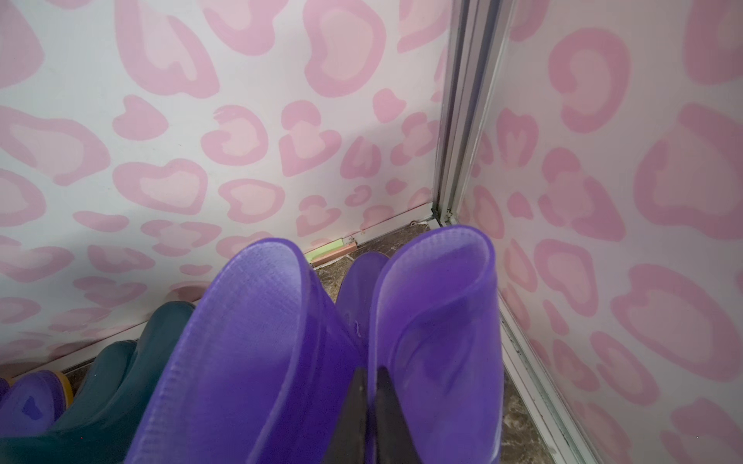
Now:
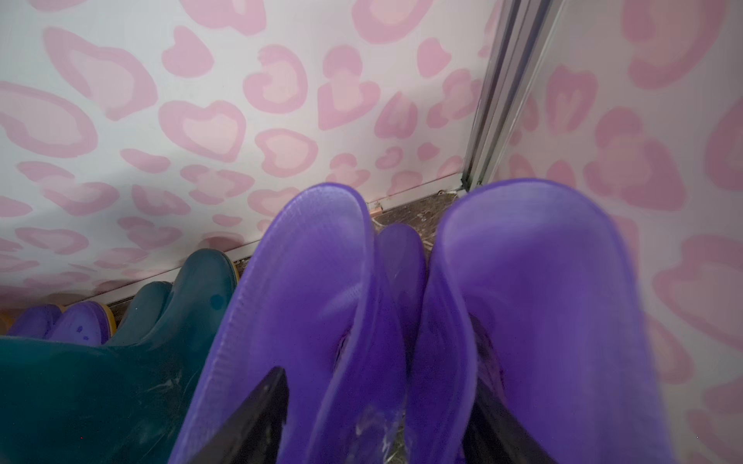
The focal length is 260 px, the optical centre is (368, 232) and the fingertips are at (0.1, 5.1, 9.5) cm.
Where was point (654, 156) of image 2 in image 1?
[593, 192]
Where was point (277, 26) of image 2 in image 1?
[231, 89]
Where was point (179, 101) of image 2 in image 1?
[134, 162]
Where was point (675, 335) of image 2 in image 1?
[638, 358]
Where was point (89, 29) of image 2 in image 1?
[32, 104]
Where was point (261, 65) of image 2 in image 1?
[218, 124]
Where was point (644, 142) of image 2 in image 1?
[583, 179]
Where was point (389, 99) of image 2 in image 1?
[350, 144]
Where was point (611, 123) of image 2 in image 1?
[554, 161]
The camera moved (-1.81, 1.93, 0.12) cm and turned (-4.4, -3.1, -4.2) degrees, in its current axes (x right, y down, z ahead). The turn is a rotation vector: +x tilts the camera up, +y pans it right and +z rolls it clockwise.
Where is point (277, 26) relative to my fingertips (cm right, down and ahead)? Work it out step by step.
Match in image 1: (231, 89)
Lens distortion: small, but non-square pixels can throw off triangulation
Depth by eye: about 19.7 cm
Right of the camera: about -6.9 cm
Down from the camera: about -14.6 cm
From the fingertips = (right, down, depth) - fingertips = (-6.9, -14.6, 19.7) - (0.1, 5.1, 9.5) = (-7.0, -19.7, 10.2) cm
Would the fingertips close on that exact spot? no
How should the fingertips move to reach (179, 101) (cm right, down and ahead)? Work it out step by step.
Match in image 1: (134, 162)
Lens distortion: small, but non-square pixels can throw off triangulation
Depth by eye: about 22.5 cm
Right of the camera: about -16.4 cm
Down from the camera: about -10.7 cm
From the fingertips = (right, down, depth) - fingertips = (-16.4, -10.7, 22.5) - (0.1, 5.1, 9.5) = (-16.5, -15.8, 13.0) cm
Would the fingertips close on that exact spot? no
